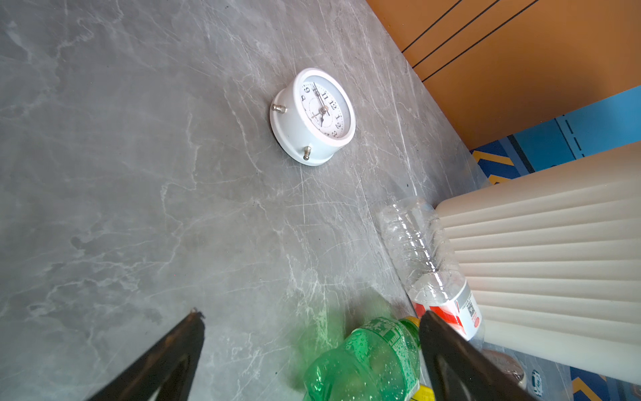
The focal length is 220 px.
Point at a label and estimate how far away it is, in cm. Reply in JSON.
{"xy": [459, 312], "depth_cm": 25.3}
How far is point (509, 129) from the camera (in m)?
0.473
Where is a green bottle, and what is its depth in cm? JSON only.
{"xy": [370, 369], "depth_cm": 17.5}
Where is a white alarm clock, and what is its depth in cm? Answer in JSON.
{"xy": [312, 120], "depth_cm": 22.3}
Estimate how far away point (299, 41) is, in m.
0.294
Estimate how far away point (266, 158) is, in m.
0.229
